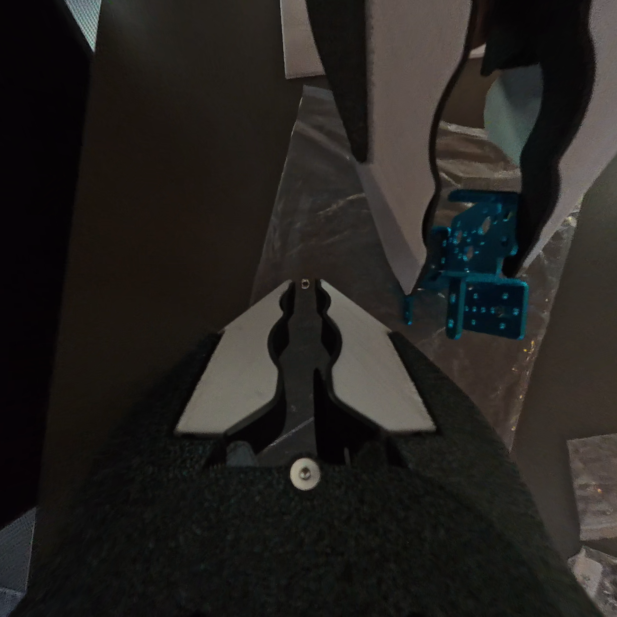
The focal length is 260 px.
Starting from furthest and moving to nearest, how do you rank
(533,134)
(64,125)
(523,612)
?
(64,125) > (533,134) > (523,612)

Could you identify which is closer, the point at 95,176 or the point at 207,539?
the point at 207,539

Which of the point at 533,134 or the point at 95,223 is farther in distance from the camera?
the point at 95,223

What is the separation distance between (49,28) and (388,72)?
19.7 cm

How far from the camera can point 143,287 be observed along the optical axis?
165mm

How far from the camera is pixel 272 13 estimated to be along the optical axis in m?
0.159

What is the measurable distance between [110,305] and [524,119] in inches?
8.99

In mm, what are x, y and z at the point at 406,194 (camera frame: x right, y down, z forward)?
(32, -37, 85)

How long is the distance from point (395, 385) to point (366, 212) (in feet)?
0.384

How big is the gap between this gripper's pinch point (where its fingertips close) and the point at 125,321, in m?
0.120

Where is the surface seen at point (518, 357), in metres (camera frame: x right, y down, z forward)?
(0.126, 0.029, 0.155)

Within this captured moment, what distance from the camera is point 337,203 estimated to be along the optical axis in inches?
6.28

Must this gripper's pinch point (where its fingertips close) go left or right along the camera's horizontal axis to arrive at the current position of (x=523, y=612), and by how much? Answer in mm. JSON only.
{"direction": "right", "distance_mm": 31}

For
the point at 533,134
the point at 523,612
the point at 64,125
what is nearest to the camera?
the point at 523,612

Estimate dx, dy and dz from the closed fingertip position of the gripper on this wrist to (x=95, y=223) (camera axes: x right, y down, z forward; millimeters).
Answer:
(-136, -39, 14)

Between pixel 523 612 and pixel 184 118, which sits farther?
pixel 184 118

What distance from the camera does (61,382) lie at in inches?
6.61

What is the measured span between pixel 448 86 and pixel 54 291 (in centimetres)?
22.3

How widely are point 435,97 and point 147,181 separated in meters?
0.168

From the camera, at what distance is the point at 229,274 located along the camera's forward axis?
16.3 cm

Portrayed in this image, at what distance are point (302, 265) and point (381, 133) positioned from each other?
93 millimetres

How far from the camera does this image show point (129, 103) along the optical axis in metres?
0.164

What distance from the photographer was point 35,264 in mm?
147

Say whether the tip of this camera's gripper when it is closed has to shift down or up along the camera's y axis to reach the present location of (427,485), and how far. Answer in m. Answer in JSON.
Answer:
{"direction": "down", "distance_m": 0.049}

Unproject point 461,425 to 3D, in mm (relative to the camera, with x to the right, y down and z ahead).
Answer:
(38, 29, 64)

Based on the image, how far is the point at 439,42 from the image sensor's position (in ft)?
0.206

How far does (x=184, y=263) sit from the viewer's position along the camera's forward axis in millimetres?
164
